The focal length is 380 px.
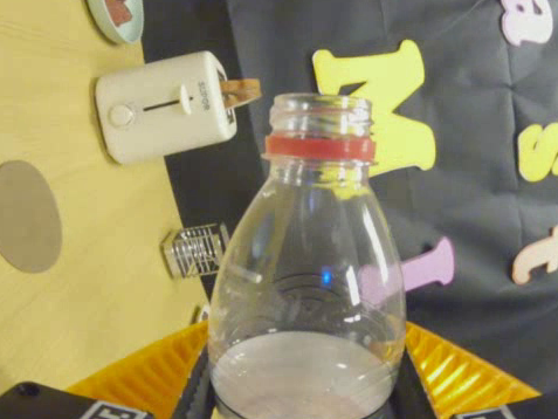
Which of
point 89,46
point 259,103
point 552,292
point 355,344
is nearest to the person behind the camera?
point 355,344

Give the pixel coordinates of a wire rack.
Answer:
[195,249]

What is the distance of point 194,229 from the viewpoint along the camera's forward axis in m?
0.585

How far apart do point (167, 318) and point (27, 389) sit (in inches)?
16.90

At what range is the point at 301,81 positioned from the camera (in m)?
0.785

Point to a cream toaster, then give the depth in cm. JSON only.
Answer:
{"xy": [165, 105], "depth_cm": 40.7}

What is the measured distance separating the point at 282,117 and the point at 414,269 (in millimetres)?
996

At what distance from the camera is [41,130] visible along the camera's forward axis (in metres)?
0.292

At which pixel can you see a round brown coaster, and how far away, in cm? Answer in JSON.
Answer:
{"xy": [21, 217], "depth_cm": 24.2}

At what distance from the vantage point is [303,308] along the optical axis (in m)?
0.096

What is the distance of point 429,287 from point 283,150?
107.0cm

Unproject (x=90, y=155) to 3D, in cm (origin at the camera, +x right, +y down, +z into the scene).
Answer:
(-21.2, -6.5, 39.0)

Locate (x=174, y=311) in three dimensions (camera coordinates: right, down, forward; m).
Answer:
(-0.147, 0.167, 0.512)

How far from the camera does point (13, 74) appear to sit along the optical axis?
0.248 meters

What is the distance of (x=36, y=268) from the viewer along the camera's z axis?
0.245 m

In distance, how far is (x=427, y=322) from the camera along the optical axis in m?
1.074

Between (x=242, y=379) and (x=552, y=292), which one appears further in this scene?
(x=552, y=292)

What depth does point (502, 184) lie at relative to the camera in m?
0.992

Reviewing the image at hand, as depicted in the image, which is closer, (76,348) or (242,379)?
(242,379)

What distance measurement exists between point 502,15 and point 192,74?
3.152ft

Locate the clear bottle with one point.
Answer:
[308,292]
